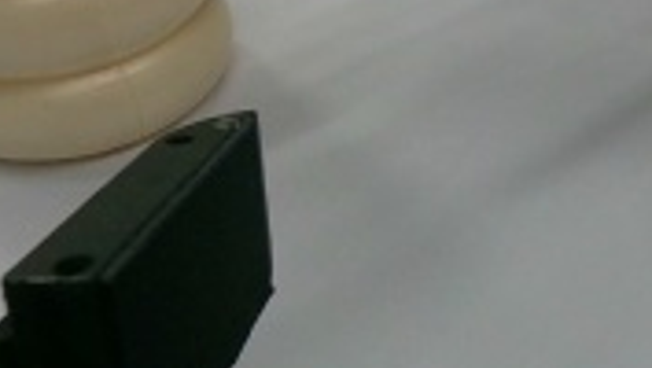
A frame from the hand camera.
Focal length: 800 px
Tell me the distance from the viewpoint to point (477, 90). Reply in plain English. 290 millimetres from the camera.
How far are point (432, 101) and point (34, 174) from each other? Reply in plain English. Approximately 129 millimetres.
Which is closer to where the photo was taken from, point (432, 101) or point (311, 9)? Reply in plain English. Point (432, 101) is in front.
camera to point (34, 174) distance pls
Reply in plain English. About 274 millimetres from the camera.
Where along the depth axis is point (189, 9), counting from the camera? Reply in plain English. Depth: 261 millimetres.
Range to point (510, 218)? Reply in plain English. 244 millimetres.
